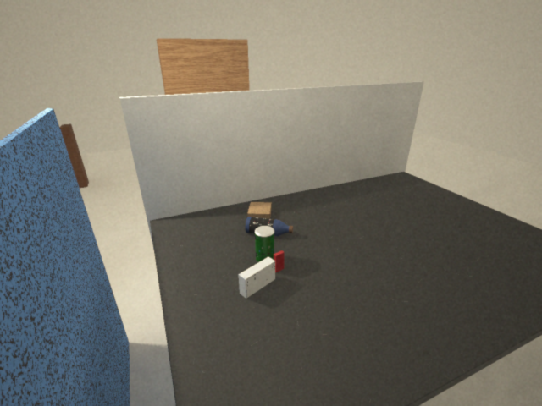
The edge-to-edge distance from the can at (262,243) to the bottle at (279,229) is 99 mm.
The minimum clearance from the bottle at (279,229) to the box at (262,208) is 56 mm.
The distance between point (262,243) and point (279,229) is 181 mm.
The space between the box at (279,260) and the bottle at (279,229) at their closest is 169 mm.
